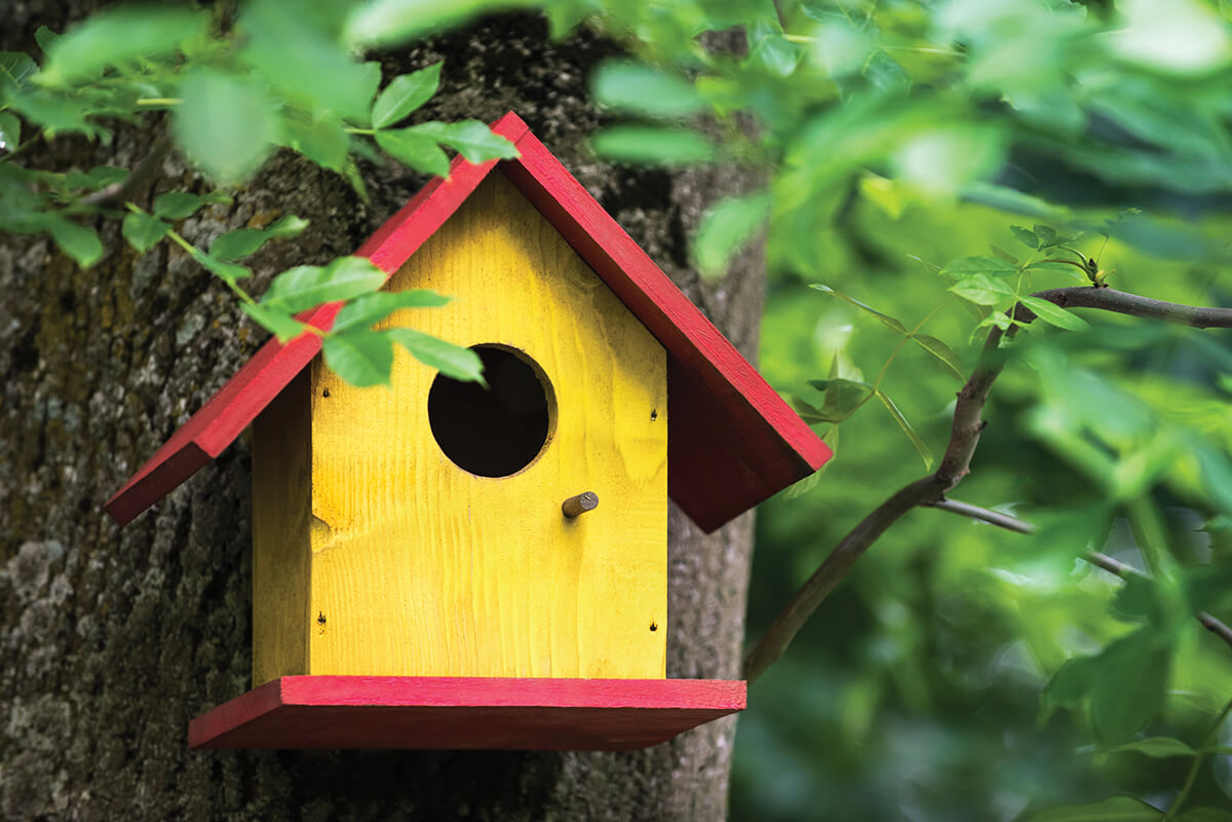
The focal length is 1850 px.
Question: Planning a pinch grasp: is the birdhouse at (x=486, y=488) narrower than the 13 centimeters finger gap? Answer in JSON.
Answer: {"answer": false}

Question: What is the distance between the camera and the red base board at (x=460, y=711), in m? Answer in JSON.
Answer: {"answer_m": 0.633}

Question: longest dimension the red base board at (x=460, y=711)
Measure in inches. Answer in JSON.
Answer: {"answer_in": 7.6}

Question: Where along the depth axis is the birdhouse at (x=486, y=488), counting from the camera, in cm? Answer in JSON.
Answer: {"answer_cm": 68.1}

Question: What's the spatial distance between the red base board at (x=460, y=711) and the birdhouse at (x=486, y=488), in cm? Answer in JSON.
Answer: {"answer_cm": 8.9}

